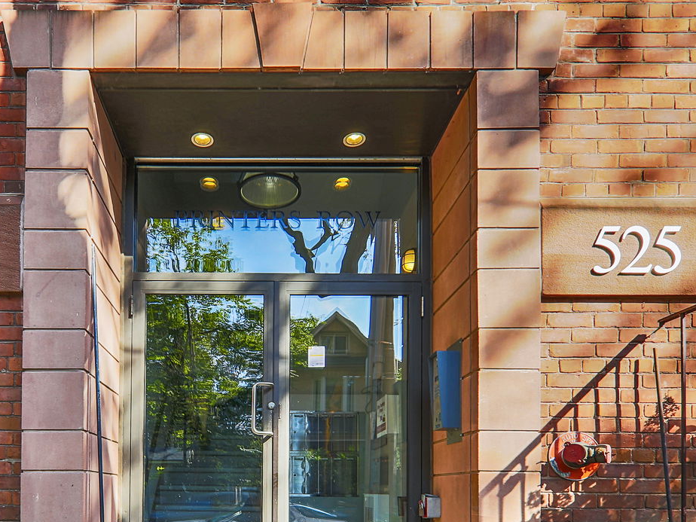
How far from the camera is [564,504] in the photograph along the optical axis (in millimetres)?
4292

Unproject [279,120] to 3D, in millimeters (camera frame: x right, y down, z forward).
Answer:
(-437, -873, 4765)

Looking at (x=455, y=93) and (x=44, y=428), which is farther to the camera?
(x=455, y=93)

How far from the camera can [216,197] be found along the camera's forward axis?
17.3ft

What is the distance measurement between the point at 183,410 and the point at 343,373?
1.11 m

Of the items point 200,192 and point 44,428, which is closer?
point 44,428

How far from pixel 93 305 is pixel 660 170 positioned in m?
3.28

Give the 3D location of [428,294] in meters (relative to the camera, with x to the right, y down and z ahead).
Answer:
(0.54, 0.24, 5.24)

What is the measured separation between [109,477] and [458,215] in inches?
103

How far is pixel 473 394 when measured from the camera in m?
4.20

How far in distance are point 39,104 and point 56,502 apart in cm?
215

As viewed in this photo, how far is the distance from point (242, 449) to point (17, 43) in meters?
2.82

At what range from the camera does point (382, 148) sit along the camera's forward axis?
523 cm

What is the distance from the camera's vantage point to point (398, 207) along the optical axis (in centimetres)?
542

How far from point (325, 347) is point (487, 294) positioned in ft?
4.45

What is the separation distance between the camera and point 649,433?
14.4 feet

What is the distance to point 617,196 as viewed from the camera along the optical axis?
452 centimetres

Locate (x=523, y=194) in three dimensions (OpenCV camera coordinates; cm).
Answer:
(94, -35, 431)

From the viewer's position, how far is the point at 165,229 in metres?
5.17

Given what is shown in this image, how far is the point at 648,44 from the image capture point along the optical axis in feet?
15.3
